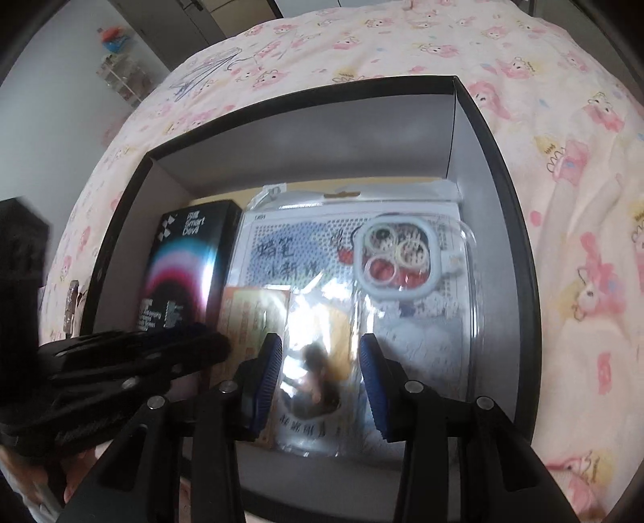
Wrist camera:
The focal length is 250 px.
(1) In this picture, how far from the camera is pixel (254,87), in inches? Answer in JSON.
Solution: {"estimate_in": 14}
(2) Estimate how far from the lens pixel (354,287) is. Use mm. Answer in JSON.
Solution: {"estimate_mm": 143}
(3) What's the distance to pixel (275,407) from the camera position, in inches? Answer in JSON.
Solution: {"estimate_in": 5}
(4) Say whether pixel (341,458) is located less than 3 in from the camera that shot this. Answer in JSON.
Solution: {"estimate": false}
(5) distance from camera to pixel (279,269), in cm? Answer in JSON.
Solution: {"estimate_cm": 16}
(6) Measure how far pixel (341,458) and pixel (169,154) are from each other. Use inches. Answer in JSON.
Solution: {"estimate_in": 11}
